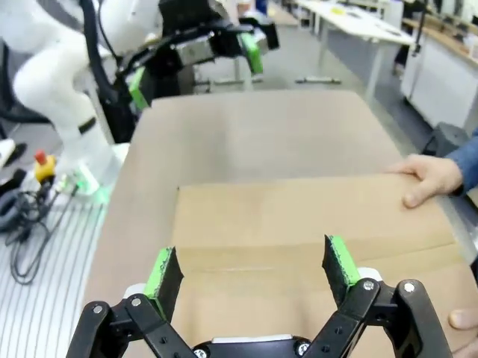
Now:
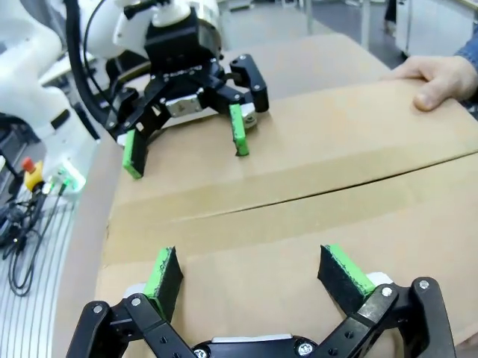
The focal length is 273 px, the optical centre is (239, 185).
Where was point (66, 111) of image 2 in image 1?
[93, 119]
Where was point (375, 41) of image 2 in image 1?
[381, 82]
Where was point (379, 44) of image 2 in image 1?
[384, 85]
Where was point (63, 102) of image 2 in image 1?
[90, 109]
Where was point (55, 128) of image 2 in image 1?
[81, 134]
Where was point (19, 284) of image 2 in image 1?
[20, 272]
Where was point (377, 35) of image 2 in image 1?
[385, 76]
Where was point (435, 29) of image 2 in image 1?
[442, 83]
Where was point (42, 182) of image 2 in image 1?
[53, 176]
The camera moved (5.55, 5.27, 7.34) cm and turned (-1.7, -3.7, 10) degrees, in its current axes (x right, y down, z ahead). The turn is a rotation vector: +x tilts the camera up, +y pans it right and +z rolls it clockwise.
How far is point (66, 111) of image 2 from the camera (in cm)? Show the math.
Match in image 1: (93, 119)
Lens distortion: too large to triangulate
Depth by eye ≈ 50.7 cm
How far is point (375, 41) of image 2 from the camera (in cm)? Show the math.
Match in image 1: (381, 82)
Lens distortion: too large to triangulate
Depth by eye ≈ 242.5 cm
